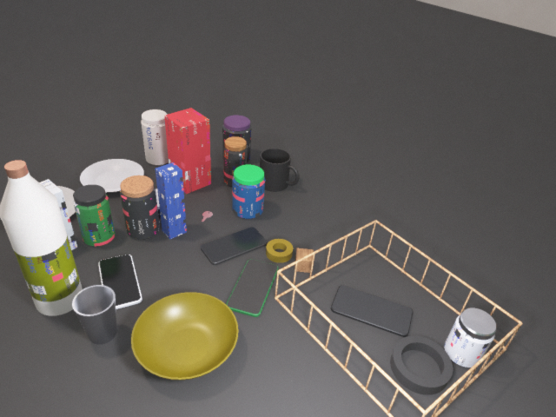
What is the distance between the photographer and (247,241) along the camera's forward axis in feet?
3.453

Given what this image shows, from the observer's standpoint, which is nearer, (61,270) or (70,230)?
(61,270)

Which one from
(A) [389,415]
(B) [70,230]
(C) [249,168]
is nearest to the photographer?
(A) [389,415]

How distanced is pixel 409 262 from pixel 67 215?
767mm

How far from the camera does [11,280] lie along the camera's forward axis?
0.922 meters

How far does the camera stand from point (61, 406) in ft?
2.367

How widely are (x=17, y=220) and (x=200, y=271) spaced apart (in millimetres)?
378

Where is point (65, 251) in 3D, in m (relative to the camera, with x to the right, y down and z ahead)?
(-0.382, 0.077, 0.807)

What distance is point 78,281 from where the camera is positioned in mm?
874

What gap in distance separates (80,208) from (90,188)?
1.96 inches

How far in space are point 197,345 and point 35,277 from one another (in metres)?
0.312

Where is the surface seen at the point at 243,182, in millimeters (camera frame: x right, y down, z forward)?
(-82, -61, 1066)

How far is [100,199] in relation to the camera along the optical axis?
0.954m

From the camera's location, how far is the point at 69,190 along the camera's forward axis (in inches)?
45.35

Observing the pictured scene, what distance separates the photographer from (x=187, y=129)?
1.093 m

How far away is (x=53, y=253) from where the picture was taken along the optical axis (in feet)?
2.562

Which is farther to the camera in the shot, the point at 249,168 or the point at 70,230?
the point at 249,168
